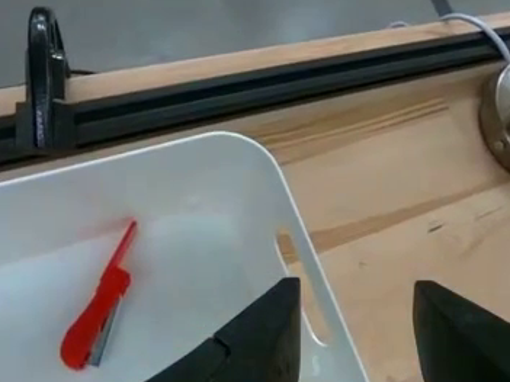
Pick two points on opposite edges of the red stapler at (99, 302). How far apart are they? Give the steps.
Physical size ~ 7.8 cm
Edges: (73, 369), (132, 218)
Size in the image = sqrt((132 - 73)**2 + (369 - 218)**2) = 162 px
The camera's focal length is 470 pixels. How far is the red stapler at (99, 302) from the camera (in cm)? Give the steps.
Depth = focal length * physical size / size in the image = 470 * 7.8 / 162 = 22.6 cm
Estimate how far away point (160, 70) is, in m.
0.269
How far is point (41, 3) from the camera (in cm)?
116.4
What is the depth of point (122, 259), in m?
0.239
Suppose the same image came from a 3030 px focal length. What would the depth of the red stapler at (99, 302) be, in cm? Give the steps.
Depth = focal length * physical size / size in the image = 3030 * 7.8 / 162 = 145.9 cm
